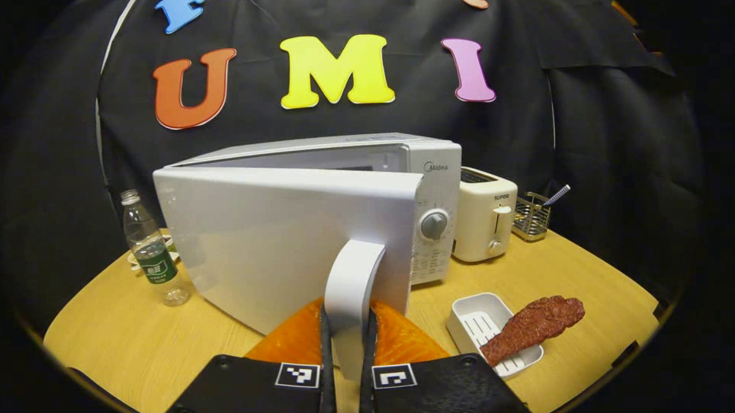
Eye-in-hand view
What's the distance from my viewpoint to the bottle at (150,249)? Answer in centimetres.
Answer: 24.4
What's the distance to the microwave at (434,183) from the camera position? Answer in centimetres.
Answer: 28.2
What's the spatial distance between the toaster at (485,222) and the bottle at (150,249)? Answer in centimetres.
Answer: 52.6
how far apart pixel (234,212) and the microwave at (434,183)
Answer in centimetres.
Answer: 21.9
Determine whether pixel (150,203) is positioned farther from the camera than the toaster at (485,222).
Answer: Yes.
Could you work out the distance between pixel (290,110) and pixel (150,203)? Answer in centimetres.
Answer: 59.1
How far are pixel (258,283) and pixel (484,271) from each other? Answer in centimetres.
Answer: 36.3
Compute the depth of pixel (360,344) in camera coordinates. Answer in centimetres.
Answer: 11.4
